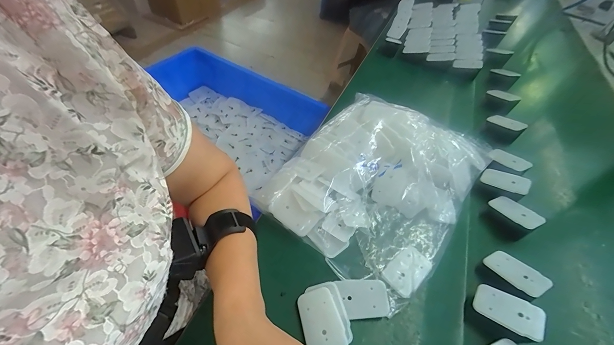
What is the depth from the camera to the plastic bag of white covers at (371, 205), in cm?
43.2
